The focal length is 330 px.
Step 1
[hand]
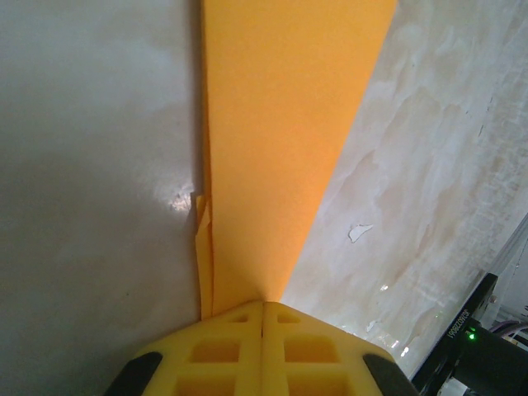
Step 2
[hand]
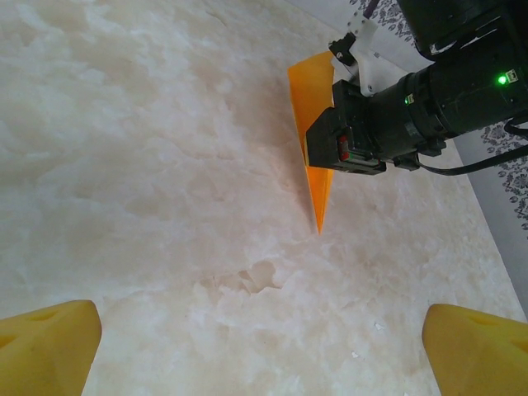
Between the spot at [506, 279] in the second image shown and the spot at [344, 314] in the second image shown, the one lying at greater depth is the spot at [506, 279] in the second image shown.
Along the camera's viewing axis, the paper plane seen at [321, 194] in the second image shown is 34.1 centimeters out.
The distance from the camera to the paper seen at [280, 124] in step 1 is 7.1 centimeters.
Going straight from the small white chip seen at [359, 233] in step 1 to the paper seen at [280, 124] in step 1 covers 6.5 centimeters.
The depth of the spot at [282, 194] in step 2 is 34.1 centimeters.
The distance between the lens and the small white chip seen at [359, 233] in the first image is 12.0 centimeters.
